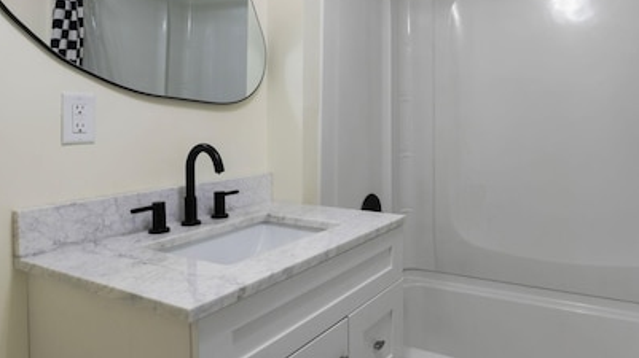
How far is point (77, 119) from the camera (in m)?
1.135
